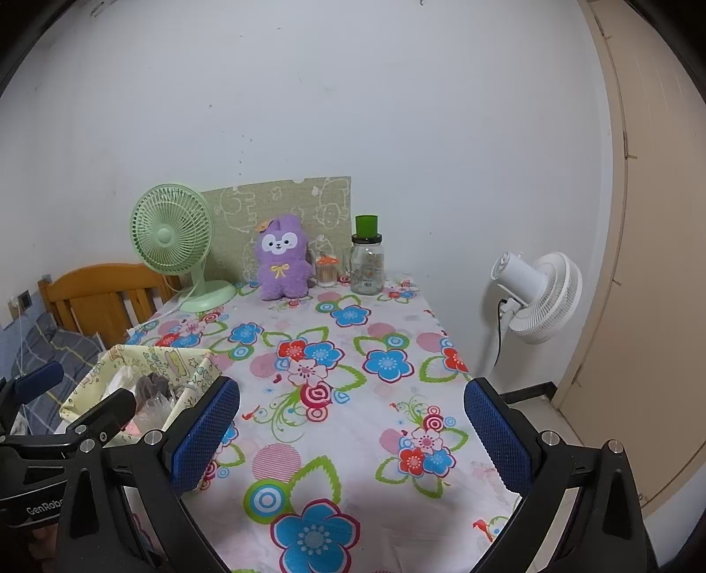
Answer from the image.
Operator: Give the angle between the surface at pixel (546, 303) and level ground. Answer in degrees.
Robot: Around 62 degrees
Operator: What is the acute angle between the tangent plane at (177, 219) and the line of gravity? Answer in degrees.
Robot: Around 8 degrees
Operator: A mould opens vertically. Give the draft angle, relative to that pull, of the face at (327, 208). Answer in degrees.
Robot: Around 1 degree
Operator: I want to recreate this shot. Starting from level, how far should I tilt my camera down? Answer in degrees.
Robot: Around 23 degrees
